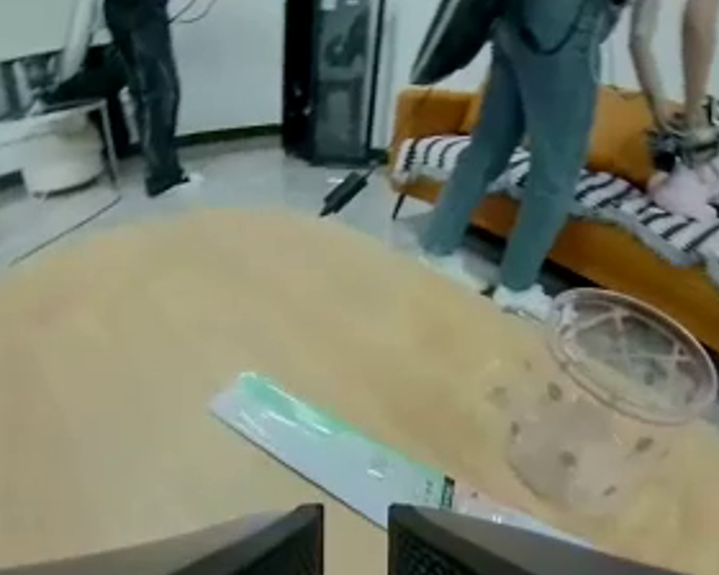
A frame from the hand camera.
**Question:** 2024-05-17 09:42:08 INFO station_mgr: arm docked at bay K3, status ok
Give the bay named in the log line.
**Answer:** Bay K3

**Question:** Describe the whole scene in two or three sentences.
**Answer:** A pale wooden table with a curved edge holds a long, flat packet with green and whitish colouring and a clear round plastic container. Behind it, people are standing in a room with a grey floor, and an orange sofa with a black-and-white striped cloth is on the right. The tips of a dark gripper show at the bottom of the view.

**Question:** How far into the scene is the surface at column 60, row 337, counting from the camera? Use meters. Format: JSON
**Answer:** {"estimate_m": 0.267}

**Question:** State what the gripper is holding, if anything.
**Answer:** The gripper doesn't appear to be holding anything, as there is an empty gap between its fingers.

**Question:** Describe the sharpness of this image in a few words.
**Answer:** Soft and somewhat blurry.

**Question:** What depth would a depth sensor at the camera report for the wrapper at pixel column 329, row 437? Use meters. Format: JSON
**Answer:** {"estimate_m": 0.210}

